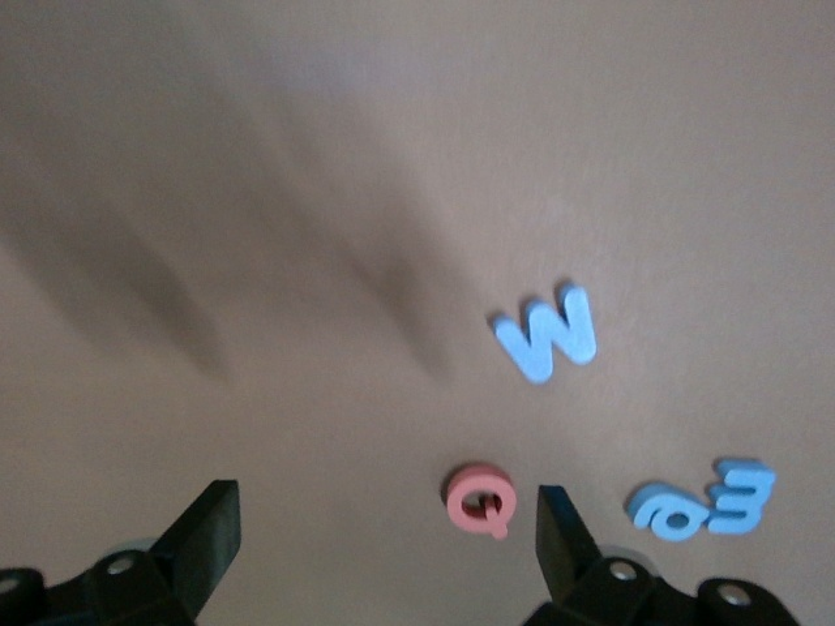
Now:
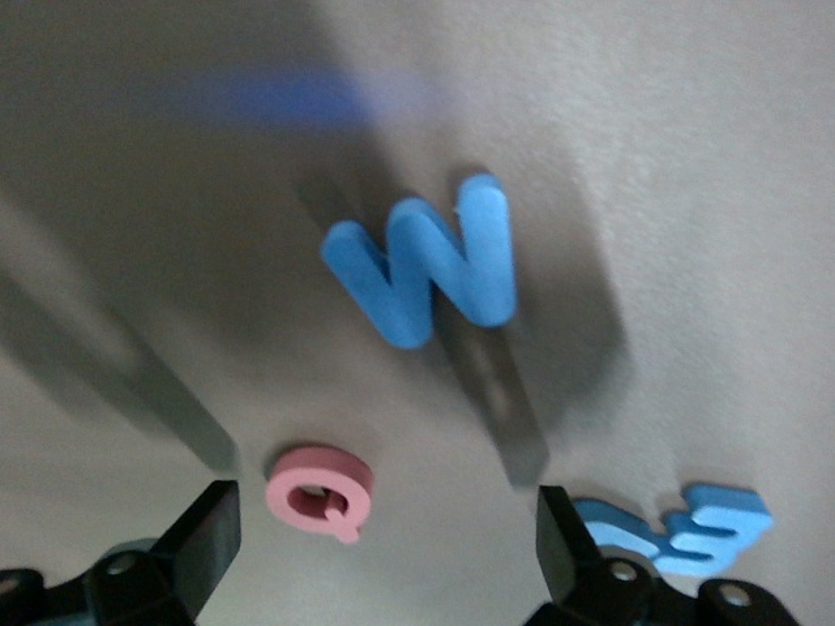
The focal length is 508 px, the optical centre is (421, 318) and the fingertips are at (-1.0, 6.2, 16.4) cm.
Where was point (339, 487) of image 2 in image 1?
[498, 486]
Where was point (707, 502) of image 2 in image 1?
[732, 470]
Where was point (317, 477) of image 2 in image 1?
[484, 481]
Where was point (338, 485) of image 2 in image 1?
[497, 485]
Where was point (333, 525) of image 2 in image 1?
[490, 524]
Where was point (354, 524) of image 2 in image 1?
[504, 521]
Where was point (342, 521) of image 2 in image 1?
[496, 519]
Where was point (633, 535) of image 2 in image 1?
[689, 503]
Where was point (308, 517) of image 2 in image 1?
[474, 519]
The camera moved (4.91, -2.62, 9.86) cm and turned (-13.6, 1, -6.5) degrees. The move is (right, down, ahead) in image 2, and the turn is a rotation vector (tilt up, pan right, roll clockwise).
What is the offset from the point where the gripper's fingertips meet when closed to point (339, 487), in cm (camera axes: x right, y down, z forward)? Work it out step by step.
Same point in image 1: (498, 486)
Lens distortion: small
Corrected for the turn = (498, 486) rotated by (13.6, -1, 6.5) degrees = (474, 366)
Disparity in x = 474 - 339 = 135 px
Pixels from centre = 474 - 421 = 53 px
Depth = (focal length · move right - pixels from centre · move ahead) / disparity = (508 · 4.91 - 53 · 9.86) / 135 = (2494.28 - 522.58) / 135 = 1971.7 / 135 = 14.6 cm
Right of the camera = (x - centre x) · depth / focal length = (339 - 421) · 14.6 / 508 = -2.4 cm
Down from the camera = (y - centre y) · depth / focal length = (487 - 318) · 14.6 / 508 = 4.9 cm
From the fingertips = (right, down, depth) - fingertips = (-2.4, 4.9, 14.6) - (-1.0, 6.2, 16.4) = (-1.4, -1.3, -1.8) cm
Between the fingers? maybe
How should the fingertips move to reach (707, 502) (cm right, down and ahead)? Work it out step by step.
Same point in image 1: (732, 470)
Lens distortion: small
Corrected for the turn = (732, 470) rotated by (13.6, -1, 6.5) degrees = (694, 376)
Disparity in y = 376 - 502 = -126 px
Pixels from centre = 376 - 318 = 58 px
Depth = (focal length · move down - pixels from centre · move ahead) / disparity = (508 · (-2.62) - 58 · 9.86) / (-126) = (-1330.96 - 571.88) / (-126) = -1902.84 / (-126) = 15.1 cm
Right of the camera = (x - centre x) · depth / focal length = (707 - 421) · 15.1 / 508 = 8.5 cm
Down from the camera = (y - centre y) · depth / focal length = (502 - 318) · 15.1 / 508 = 5.5 cm
From the fingertips = (right, down, depth) - fingertips = (8.5, 5.5, 15.1) - (-1.0, 6.2, 16.4) = (9.5, -0.7, -1.3) cm
Between the fingers? no
